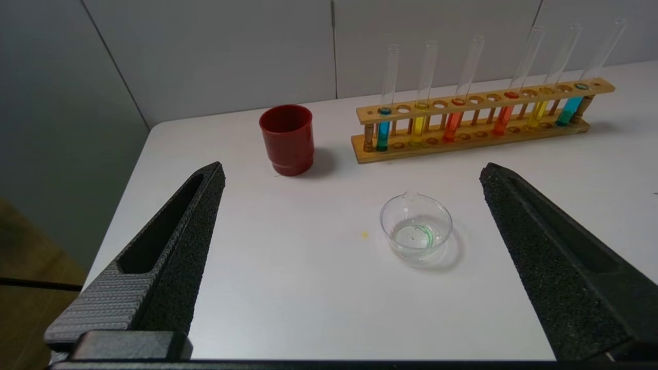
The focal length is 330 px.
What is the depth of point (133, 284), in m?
0.07
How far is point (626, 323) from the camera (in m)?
0.06
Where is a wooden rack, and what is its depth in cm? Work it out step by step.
Position in the image: (474, 136)
Edge pixels: (352, 136), (588, 106)
Span in the image = sqrt((588 - 352)^2 + (136 - 106)^2) = 238 px
Real span: about 39.3 cm
Distance from the camera = focal length * real span / span in the image = 330 * 39.3 / 238 = 54.5 cm
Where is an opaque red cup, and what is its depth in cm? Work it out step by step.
Position in the image: (286, 119)
Edge pixels: (284, 105), (289, 175)
Span in the image = sqrt((289 - 284)^2 + (175 - 105)^2) = 70 px
Real span: about 11.4 cm
Distance from the camera = focal length * real span / span in the image = 330 * 11.4 / 70 = 53.7 cm
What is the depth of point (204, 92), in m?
0.67
